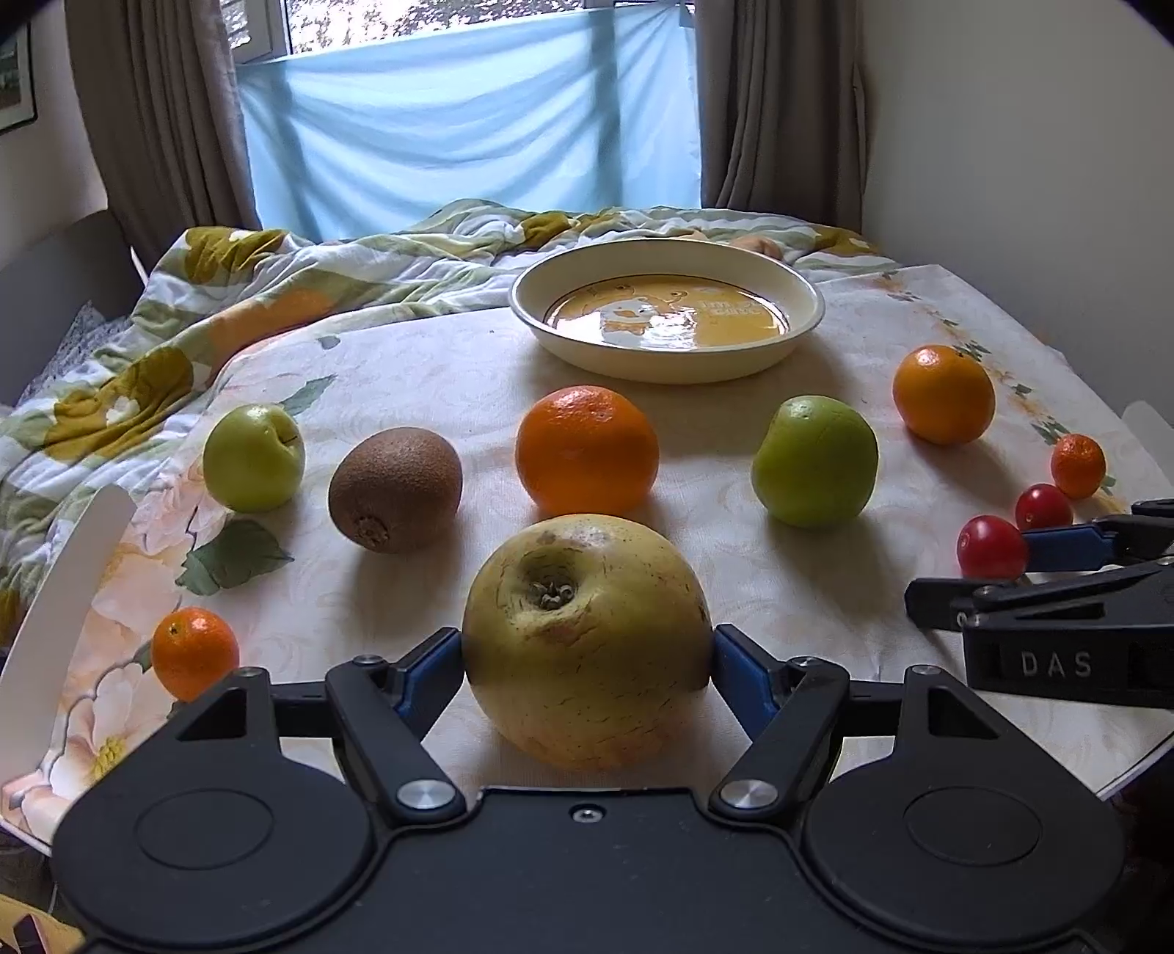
Q1. Based on this photo, what's the distance between the big yellow pear-like fruit at (588, 634) and the kiwi at (393, 498)?
A1. Measured in 3D, the distance from the big yellow pear-like fruit at (588, 634) to the kiwi at (393, 498) is 10.8 cm.

Q2. Estimate the big yellow pear-like fruit at (588, 634)'s real width, not how big it looks in the image.
A2. A grasp on the big yellow pear-like fruit at (588, 634) requires a jaw opening of about 6.3 cm.

Q3. Say which is nearer to the lens: the big yellow pear-like fruit at (588, 634) or the kiwi at (393, 498).
A3. Of the big yellow pear-like fruit at (588, 634) and the kiwi at (393, 498), the shallower in depth is the big yellow pear-like fruit.

